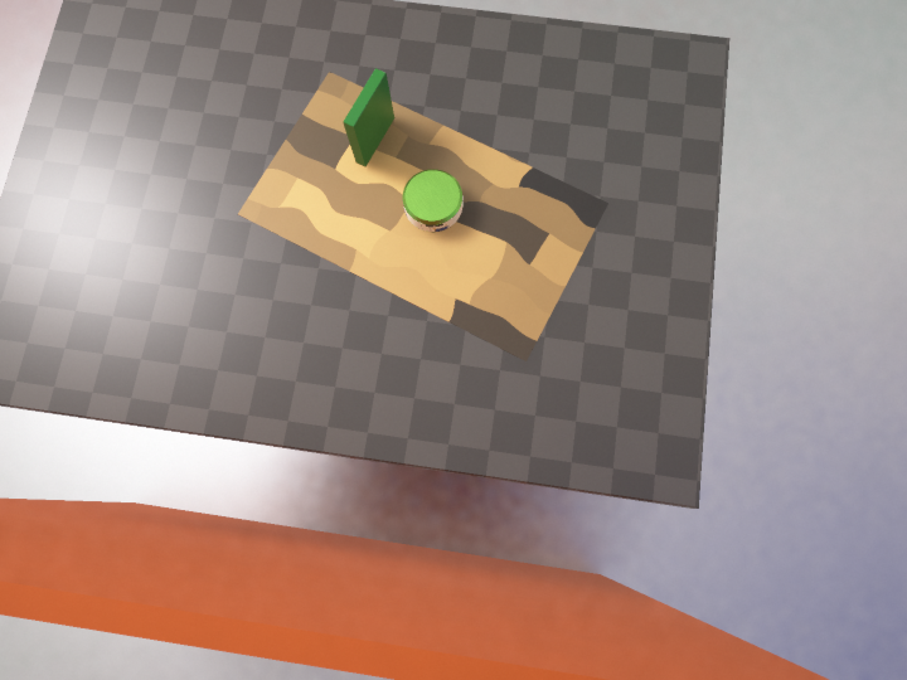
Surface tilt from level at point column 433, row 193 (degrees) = 0°
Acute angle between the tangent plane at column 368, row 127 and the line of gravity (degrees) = 0°
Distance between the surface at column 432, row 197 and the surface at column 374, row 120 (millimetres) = 135 mm
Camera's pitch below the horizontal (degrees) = 76°
